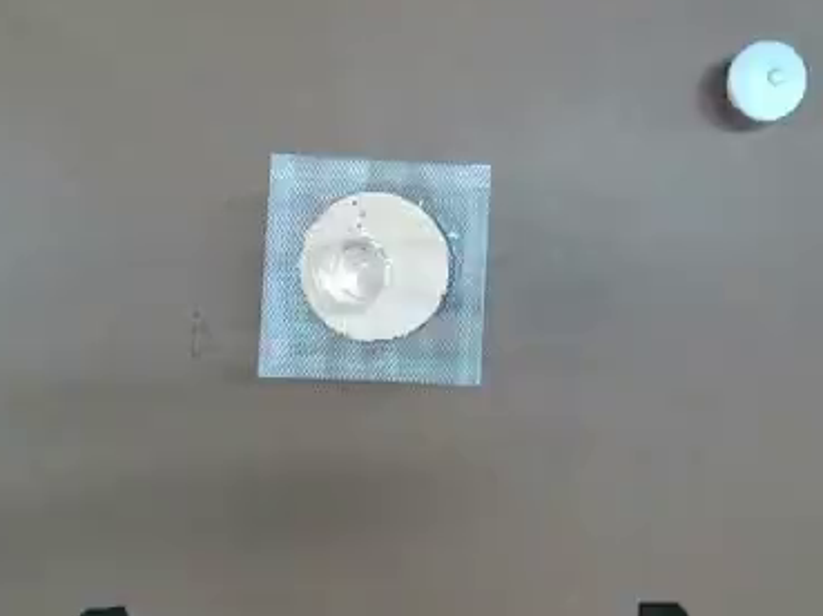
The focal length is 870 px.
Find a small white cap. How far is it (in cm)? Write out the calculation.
Location: (766, 81)
Opposite edges: (767, 41), (767, 121)
Size in the image = 121 - 41 = 80 px
True size: about 5.2 cm
Depth = focal length * true size / size in the image = 870 * 5.2 / 80 = 56.5 cm
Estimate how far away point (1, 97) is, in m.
0.61
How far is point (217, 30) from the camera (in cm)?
60.2
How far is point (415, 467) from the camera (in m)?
0.61
